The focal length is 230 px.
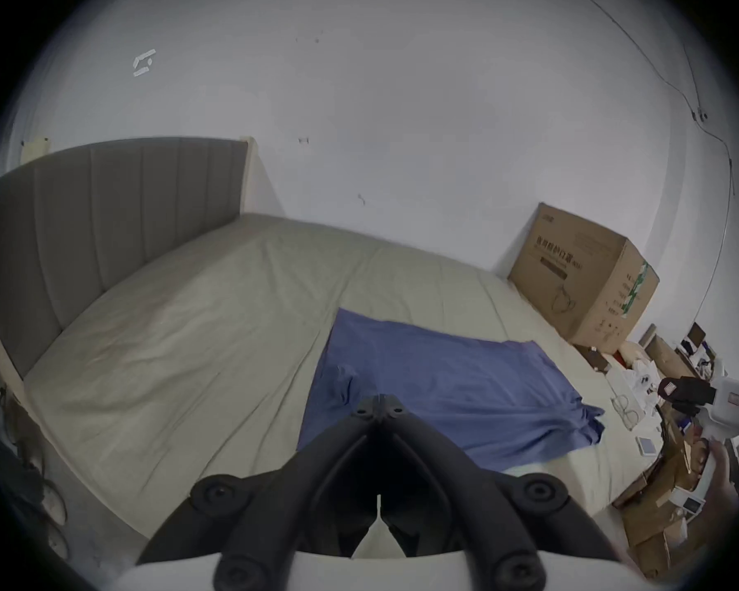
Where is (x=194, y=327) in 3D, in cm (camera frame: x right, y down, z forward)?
(-32.5, 5.7, 35.4)

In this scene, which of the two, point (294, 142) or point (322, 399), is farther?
point (294, 142)

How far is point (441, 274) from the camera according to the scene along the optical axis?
2.983ft

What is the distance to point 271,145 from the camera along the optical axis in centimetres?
90.2

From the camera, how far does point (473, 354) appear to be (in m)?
0.494

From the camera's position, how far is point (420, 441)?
6.8 cm

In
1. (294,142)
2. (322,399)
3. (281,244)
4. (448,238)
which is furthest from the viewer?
(448,238)

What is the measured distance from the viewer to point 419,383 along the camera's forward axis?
15.24 inches

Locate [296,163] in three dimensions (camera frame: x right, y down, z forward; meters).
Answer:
(-0.344, -0.618, 0.955)

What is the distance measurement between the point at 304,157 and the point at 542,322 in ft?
4.204

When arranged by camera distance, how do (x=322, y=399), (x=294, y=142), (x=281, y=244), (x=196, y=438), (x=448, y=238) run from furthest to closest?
(x=448, y=238), (x=294, y=142), (x=281, y=244), (x=322, y=399), (x=196, y=438)

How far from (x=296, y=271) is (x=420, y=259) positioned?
0.581 m

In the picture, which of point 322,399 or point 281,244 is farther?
point 281,244

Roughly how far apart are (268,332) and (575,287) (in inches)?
43.49

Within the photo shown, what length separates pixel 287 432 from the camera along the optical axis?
0.846 feet

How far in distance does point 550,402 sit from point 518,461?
219 millimetres

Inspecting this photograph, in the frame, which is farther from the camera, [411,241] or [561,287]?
[411,241]

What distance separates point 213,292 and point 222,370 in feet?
0.753

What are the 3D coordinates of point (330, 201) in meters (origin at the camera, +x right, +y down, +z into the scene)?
(-0.186, -0.449, 1.053)

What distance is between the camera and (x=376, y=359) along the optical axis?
1.354 ft

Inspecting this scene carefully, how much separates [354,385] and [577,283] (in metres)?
0.984

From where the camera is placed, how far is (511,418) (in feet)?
1.141

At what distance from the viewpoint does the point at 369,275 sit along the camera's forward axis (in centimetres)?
72.1
